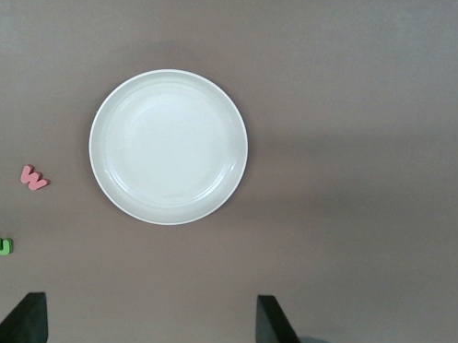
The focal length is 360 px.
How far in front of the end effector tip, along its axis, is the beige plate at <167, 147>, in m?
0.311
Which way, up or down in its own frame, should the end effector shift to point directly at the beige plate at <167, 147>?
up
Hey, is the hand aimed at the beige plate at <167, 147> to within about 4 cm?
Nope
